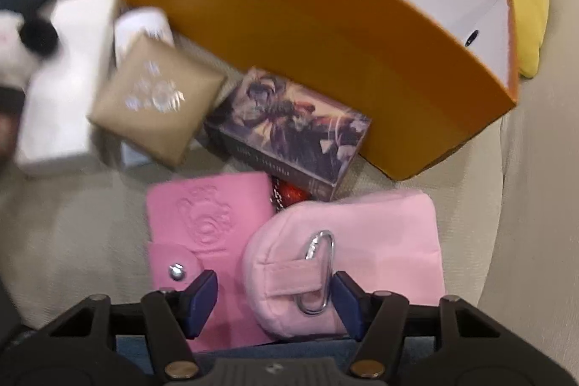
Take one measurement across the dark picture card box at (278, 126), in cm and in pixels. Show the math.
Physical span ≈ 8.1 cm
Edge pixels: (224, 100), (351, 161)
Span in pixels = √((351 − 224)² + (161 − 100)²) = 141 px
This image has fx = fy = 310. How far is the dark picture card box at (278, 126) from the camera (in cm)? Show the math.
Depth = focal length × physical span ÷ span in pixels = 310 × 8.1 ÷ 141 = 17.8 cm
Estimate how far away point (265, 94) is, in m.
0.180
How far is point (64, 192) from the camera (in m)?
0.175
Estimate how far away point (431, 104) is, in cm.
14.2
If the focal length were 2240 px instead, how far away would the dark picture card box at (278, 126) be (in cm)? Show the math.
Depth = focal length × physical span ÷ span in pixels = 2240 × 8.1 ÷ 141 = 128.7 cm
